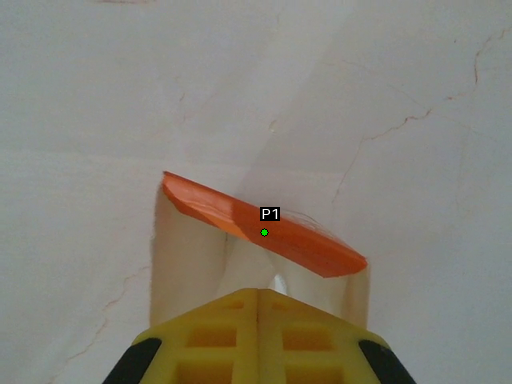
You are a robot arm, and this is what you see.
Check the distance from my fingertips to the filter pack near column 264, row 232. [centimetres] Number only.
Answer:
3.3
